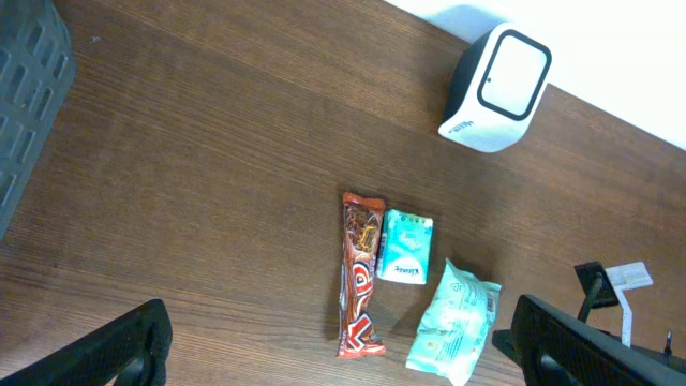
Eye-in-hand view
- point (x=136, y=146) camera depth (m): 0.340
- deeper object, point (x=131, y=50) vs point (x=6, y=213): point (x=131, y=50)
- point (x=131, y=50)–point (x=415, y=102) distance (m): 0.319
